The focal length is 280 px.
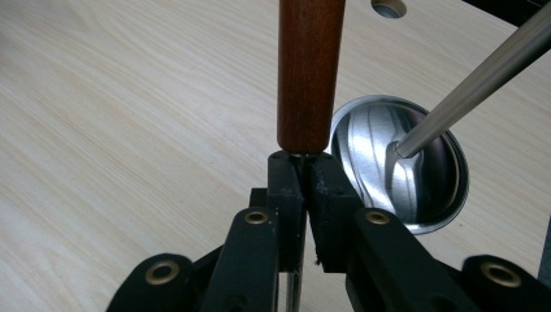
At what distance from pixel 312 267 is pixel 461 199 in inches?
6.31

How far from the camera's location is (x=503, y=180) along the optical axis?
285mm

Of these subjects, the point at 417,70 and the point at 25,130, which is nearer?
the point at 25,130

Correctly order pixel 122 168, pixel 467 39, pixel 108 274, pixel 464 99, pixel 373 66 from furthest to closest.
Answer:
pixel 467 39 → pixel 373 66 → pixel 122 168 → pixel 108 274 → pixel 464 99

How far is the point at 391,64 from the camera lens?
0.341 m

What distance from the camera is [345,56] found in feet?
1.113

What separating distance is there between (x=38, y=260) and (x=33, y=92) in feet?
0.570

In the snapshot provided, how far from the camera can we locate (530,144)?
0.307m

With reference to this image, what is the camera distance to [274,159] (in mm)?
105

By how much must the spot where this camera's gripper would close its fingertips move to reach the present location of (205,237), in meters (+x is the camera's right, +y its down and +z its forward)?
(-0.065, 0.058, 0.120)

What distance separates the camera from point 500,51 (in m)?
0.145

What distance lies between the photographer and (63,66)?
0.992 ft

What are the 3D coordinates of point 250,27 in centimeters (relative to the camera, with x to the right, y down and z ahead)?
(-3.0, -15.8, 34.5)

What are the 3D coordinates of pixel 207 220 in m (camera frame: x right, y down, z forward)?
(-0.057, 0.054, 0.238)

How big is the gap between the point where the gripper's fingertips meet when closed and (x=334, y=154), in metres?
0.170

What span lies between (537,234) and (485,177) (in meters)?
0.065

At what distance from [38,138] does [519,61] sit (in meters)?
0.364

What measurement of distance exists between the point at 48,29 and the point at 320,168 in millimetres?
391

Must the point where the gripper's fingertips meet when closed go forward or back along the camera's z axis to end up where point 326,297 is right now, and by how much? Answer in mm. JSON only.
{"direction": "forward", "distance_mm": 110}

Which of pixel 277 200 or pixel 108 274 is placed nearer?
pixel 277 200

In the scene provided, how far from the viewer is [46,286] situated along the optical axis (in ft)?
0.684

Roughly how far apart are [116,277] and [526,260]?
1.146ft

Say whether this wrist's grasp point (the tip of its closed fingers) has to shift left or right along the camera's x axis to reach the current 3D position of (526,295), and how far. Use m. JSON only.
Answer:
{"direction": "right", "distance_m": 0.037}

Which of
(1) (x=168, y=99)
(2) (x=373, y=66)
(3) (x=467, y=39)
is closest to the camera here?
(1) (x=168, y=99)

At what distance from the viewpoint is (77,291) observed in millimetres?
208

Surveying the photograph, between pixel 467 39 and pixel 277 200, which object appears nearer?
pixel 277 200

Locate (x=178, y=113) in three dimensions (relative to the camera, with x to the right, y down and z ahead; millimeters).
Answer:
(-96, -43, 284)
